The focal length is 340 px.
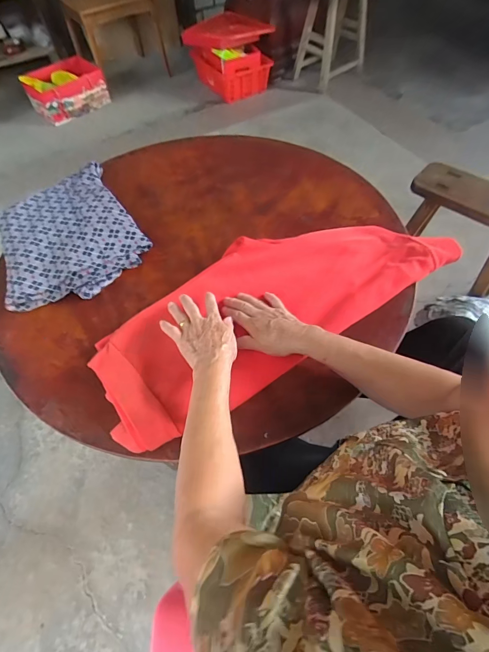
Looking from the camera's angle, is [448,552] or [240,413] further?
[240,413]

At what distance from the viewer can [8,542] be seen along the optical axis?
91.7 centimetres

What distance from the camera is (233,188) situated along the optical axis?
0.801 m

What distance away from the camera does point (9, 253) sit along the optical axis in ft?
2.243

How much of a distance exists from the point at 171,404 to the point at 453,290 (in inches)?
51.56

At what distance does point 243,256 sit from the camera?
2.060ft

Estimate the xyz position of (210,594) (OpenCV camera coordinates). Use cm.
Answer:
(-2.2, 17.2, 22.0)

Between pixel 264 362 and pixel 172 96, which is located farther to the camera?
pixel 172 96

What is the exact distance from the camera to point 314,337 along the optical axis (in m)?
0.496

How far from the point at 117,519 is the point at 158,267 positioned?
72.4 centimetres

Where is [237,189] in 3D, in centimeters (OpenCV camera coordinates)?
(-1.7, -31.9, 79.9)

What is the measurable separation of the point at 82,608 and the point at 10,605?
0.600 ft

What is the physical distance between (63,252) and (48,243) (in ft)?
0.154

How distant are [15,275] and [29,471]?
68.2 cm

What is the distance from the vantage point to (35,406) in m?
0.524

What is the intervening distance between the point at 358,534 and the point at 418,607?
0.051 metres

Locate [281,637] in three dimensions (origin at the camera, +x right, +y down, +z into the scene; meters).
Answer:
(0.016, 0.135, 0.148)

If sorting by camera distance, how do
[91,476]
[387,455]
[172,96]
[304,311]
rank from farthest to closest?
1. [172,96]
2. [91,476]
3. [304,311]
4. [387,455]

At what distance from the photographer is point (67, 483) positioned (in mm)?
1000

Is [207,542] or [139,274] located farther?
[139,274]

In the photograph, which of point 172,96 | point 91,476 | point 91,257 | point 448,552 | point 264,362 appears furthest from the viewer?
point 172,96

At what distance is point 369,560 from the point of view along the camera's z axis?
16.2 cm

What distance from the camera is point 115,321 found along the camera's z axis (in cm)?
60.8
